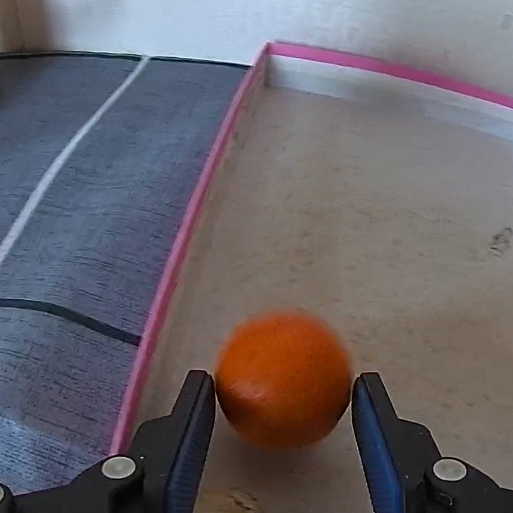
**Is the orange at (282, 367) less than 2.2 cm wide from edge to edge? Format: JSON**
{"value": false}

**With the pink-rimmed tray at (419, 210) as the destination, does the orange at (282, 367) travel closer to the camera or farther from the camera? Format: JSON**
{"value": "farther"}

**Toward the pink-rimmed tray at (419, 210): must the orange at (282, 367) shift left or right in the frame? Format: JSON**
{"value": "right"}

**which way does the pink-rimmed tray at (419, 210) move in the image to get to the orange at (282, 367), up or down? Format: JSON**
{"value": "down"}

